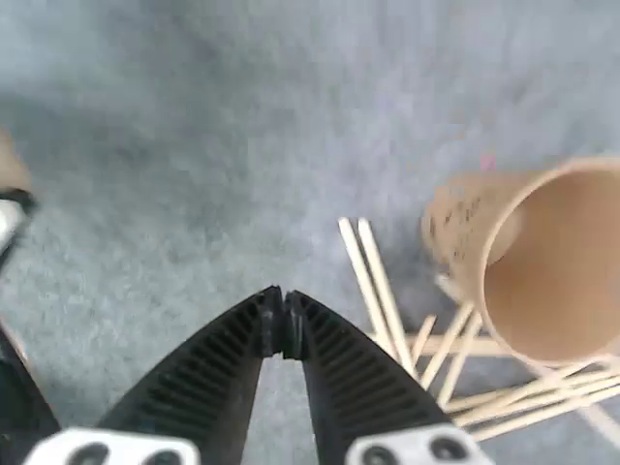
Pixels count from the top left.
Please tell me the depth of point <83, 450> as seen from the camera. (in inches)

2.8 in

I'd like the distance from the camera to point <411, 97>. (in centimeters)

21.3 cm

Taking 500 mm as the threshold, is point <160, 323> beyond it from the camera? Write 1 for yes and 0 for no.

0

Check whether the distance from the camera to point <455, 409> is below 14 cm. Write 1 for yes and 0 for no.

0

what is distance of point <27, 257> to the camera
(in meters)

0.229 m

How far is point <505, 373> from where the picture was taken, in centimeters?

27.3 cm

